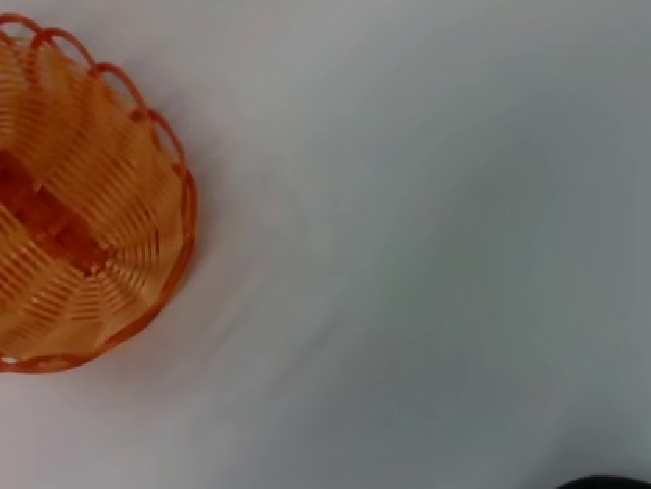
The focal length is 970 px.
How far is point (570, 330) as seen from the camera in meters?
0.271

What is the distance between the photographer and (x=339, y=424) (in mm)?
273

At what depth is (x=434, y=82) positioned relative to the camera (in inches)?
11.15

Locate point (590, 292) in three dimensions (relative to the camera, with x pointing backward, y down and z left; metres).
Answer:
(-0.271, 0.014, -0.074)

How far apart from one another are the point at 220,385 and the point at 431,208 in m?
0.079

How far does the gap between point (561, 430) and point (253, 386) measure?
8.7cm

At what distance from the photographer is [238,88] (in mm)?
301

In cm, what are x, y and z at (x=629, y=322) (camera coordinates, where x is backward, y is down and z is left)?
(-27.0, 2.2, -8.4)

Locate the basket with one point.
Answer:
[24, 192]

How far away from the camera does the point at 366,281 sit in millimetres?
276

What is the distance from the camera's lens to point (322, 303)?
27.6 centimetres

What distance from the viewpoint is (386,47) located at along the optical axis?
290 millimetres

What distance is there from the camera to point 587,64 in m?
0.279

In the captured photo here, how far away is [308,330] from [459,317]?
4.3 centimetres

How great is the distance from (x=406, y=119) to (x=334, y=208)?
0.108 ft
